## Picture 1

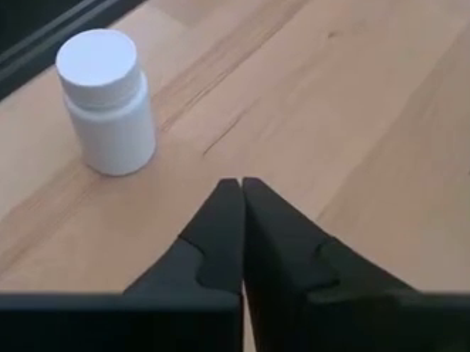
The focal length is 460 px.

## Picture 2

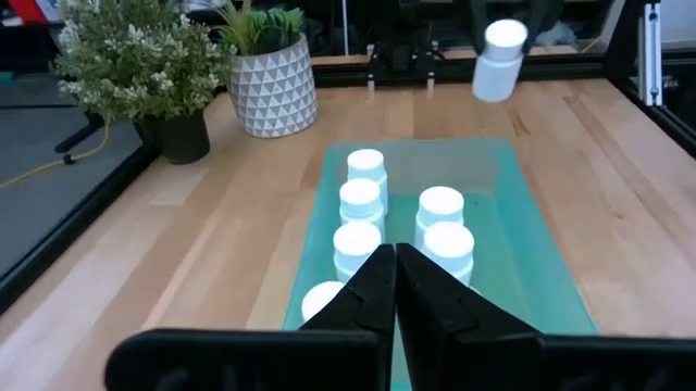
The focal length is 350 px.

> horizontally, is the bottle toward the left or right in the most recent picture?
right
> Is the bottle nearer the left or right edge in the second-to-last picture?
left
